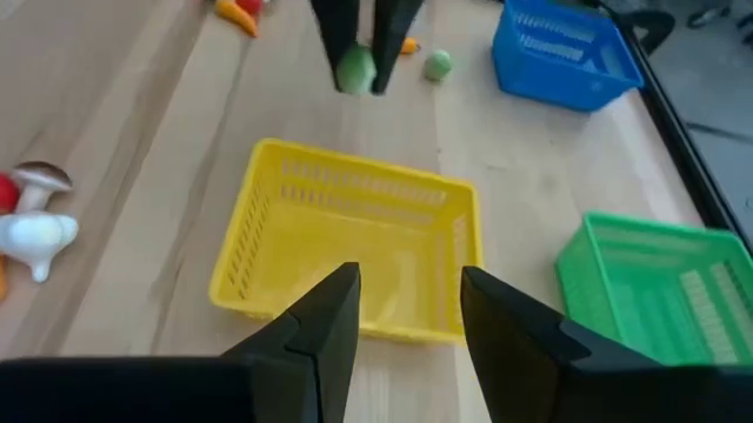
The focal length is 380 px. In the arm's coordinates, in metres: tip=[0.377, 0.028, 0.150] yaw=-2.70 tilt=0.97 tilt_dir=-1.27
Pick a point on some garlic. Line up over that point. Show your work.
Garlic: pixel (38, 233)
Where the gripper would land: (346, 383)
Error right in the image ~ -0.178 m
Error up in the image ~ 0.062 m
Image right, in the arm's axes = (cos(yaw), sin(yaw)) = (cos(-2.70), sin(-2.70)) = (-0.904, -0.427)
Image up, in the arm's axes = (-sin(yaw), cos(yaw)) = (0.427, -0.904)
Move = error right * image right + error up * image up = -0.178 * (-0.904, -0.427) + 0.062 * (0.427, -0.904) = (0.187, 0.020) m
New position = tip + move = (0.377, 0.028) + (0.187, 0.020) = (0.564, 0.048) m
Distance to move = sqrt(0.187**2 + 0.020**2) = 0.188 m
Lined up to begin with (within 0.02 m)? 0.188 >= 0.02, so no
